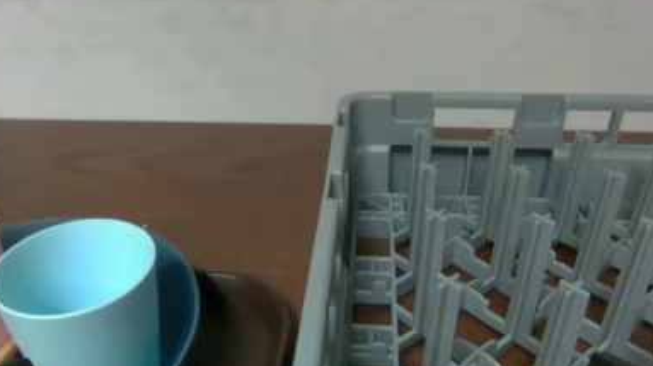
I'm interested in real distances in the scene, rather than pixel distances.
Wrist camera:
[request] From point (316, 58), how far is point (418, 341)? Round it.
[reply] 0.34 metres
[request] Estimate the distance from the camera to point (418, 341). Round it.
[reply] 0.32 metres
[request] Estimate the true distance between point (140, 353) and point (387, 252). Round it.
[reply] 0.19 metres
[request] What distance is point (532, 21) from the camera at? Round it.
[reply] 0.54 metres
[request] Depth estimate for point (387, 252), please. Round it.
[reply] 0.39 metres
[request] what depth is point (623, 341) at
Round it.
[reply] 0.29 metres
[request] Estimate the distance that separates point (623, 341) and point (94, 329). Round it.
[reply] 0.26 metres
